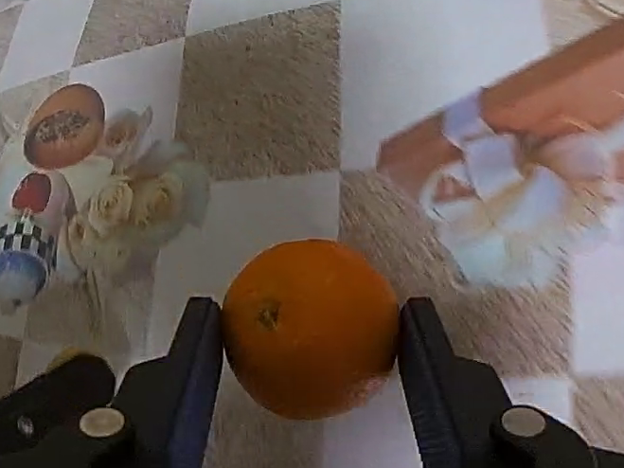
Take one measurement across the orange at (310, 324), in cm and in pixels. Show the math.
Real size ≈ 3.8 cm
Edges: (310, 239), (310, 420)
Apparent size = 420 - 239 = 181 px
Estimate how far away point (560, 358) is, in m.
0.132
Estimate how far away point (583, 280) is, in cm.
13.6
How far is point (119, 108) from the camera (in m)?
0.230
